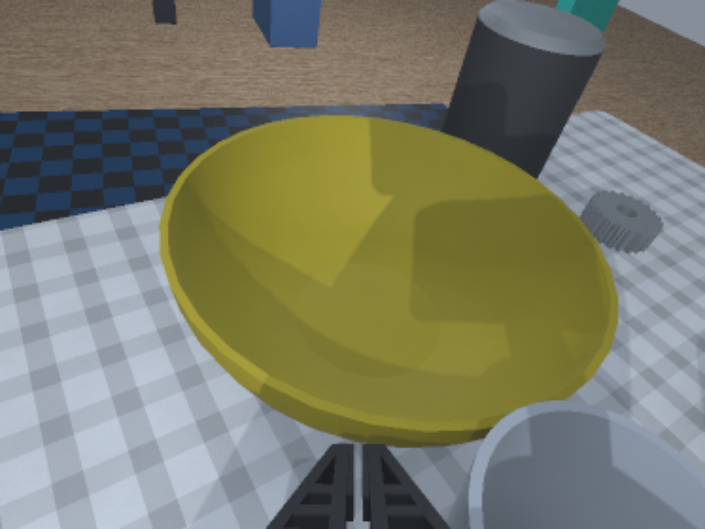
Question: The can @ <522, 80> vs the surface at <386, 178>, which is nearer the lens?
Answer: the can @ <522, 80>

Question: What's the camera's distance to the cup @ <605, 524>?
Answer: ~13.4 cm

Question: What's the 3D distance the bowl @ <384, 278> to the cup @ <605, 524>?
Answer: ~15.2 cm

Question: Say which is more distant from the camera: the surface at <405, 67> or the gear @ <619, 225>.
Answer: the surface at <405, 67>

